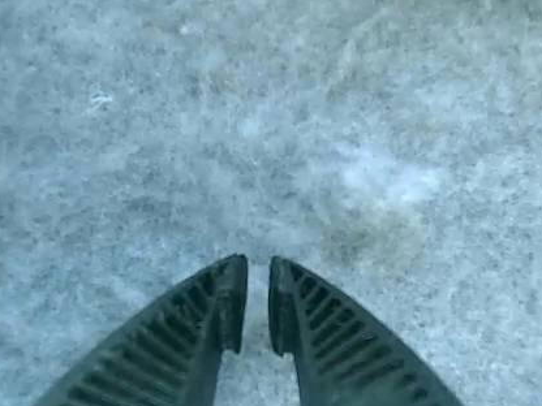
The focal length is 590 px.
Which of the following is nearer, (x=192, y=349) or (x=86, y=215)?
(x=192, y=349)

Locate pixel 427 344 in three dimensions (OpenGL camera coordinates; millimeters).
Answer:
(35, -32, -133)

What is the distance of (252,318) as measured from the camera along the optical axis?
13.3 centimetres

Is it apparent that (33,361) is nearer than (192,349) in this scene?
No

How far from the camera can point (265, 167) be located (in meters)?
0.138

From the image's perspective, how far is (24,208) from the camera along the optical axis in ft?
0.461

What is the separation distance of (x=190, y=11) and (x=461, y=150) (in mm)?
74

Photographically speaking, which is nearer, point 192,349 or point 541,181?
point 192,349

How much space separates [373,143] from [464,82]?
0.027 metres

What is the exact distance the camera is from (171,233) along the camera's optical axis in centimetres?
13.8

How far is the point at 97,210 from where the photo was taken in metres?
0.140

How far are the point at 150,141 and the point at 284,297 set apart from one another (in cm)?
5.3

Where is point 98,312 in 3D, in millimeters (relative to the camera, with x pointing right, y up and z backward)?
(-39, -25, -138)

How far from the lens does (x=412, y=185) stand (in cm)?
13.6

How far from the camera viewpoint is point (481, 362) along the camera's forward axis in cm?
13.2

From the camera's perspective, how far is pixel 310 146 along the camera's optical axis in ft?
0.452

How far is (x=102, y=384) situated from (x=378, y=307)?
2.56 inches

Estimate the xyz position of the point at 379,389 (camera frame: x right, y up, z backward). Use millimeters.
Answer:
(16, -28, -90)

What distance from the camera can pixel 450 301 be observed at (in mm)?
133

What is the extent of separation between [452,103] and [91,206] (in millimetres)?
89

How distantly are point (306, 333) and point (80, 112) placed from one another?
0.079m
